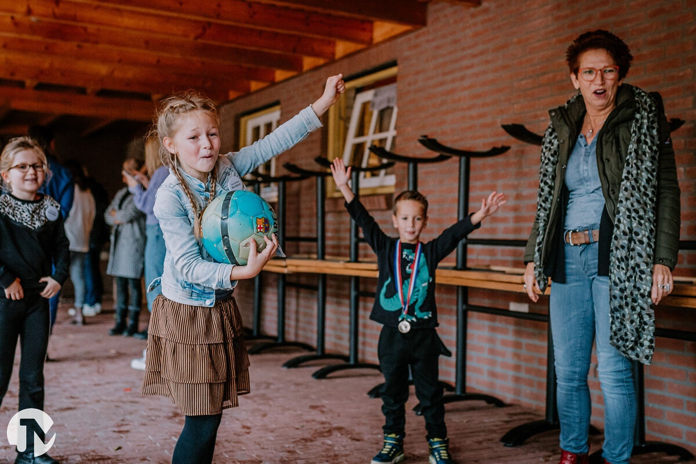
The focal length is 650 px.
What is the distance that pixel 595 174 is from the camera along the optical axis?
2387 mm

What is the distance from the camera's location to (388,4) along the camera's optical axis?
450 cm

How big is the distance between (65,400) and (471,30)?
11.3ft

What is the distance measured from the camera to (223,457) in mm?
2809

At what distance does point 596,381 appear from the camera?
3523mm

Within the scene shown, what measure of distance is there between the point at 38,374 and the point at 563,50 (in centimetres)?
314

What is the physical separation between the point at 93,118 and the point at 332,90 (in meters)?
9.24

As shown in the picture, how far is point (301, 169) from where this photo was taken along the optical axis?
455 cm

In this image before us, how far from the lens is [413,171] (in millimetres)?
3961

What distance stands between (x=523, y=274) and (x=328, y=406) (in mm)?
1356

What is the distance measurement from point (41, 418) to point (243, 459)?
844 mm

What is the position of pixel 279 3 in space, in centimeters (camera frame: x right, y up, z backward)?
(-45, 151, -429)

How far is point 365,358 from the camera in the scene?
530 cm

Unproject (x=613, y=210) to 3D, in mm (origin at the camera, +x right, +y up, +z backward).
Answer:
(933, 76, -2285)

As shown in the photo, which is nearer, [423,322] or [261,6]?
[423,322]

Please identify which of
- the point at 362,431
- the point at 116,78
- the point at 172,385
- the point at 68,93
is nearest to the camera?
the point at 172,385

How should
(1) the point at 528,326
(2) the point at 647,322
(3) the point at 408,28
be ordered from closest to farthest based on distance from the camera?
1. (2) the point at 647,322
2. (1) the point at 528,326
3. (3) the point at 408,28

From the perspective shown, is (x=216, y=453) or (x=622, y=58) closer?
(x=622, y=58)

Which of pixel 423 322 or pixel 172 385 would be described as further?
pixel 423 322

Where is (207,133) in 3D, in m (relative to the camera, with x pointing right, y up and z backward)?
(-0.39, 0.28, -1.83)

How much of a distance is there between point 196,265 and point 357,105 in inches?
161

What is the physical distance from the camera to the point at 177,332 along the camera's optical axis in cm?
184

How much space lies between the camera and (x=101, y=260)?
36.5 ft
